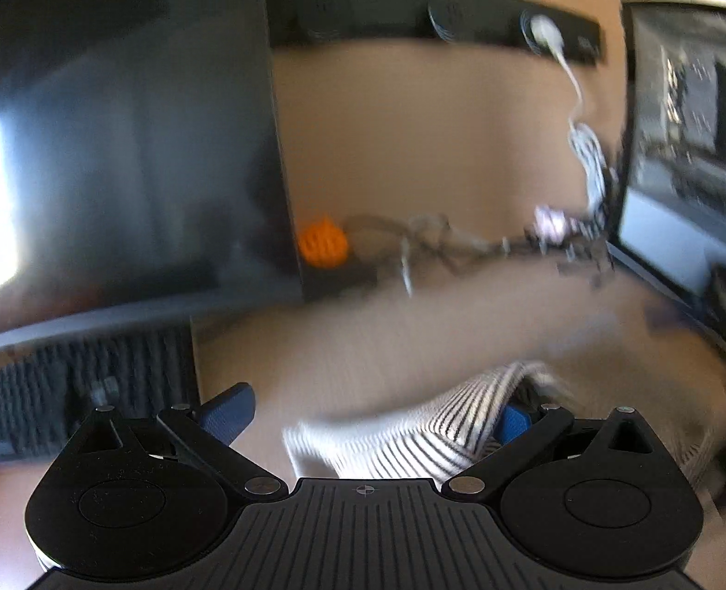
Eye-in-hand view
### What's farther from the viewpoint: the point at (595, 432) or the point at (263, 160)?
From the camera's viewpoint, the farther of the point at (595, 432) and the point at (263, 160) is the point at (263, 160).

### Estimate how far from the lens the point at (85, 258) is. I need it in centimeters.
In this image, the depth of the point at (85, 258) is roughly 22.7 cm.

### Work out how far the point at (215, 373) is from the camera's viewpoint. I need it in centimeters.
The camera sees the point at (215, 373) at a depth of 32.9 cm.

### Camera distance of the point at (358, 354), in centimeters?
The camera is separated from the point at (358, 354) by 34.2 cm.

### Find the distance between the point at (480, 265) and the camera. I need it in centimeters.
The point at (480, 265) is at a depth of 45.1 cm.

